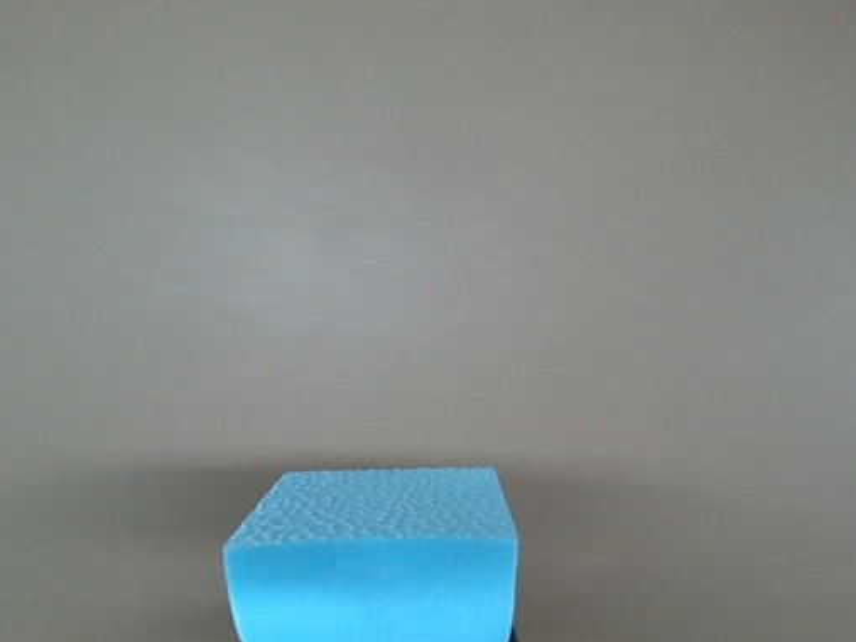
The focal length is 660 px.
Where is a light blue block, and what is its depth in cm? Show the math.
Pixel: (370, 580)
Opposite edges: (240, 638), (509, 638)
Span in pixels = 509 − 240 = 269 px
Real span ≈ 5.7 cm
Depth = focal length × real span / span in pixels = 660 × 5.7 / 269 = 14.0 cm
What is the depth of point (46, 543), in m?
0.239
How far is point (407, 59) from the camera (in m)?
0.238
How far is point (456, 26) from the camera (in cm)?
23.8
